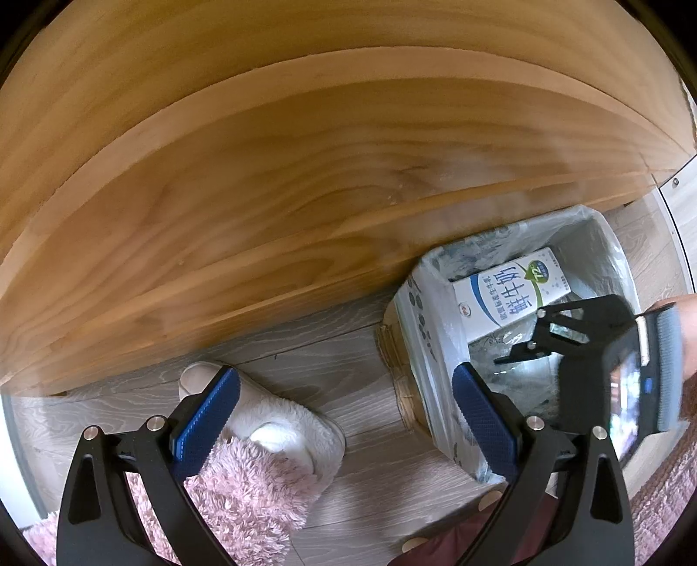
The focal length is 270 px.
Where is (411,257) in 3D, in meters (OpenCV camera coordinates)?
(0.055, -0.029, 0.215)

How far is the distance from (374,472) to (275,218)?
1.266 feet

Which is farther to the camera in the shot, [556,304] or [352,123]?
[556,304]

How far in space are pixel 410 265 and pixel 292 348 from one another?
0.708ft

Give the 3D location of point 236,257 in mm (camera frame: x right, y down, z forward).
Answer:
(-50, -17, 118)

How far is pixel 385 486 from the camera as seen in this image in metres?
0.329

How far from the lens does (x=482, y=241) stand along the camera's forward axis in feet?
0.664

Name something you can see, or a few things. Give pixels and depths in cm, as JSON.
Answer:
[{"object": "wooden tabletop", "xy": [305, 174], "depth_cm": 8.0}, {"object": "carton", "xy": [509, 291], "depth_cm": 28.3}]

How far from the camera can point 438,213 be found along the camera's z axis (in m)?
0.143

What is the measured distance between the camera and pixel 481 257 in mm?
243

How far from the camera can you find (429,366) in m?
0.219

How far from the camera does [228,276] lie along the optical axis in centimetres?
13.6

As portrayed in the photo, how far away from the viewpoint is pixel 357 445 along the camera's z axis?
1.127 ft

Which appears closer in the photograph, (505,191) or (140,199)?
(140,199)

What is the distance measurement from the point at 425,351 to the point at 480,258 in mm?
109

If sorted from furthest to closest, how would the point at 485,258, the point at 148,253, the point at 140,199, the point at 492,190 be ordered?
the point at 485,258 → the point at 492,190 → the point at 148,253 → the point at 140,199

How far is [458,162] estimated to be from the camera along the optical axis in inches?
3.77

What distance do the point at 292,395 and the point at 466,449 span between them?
254mm
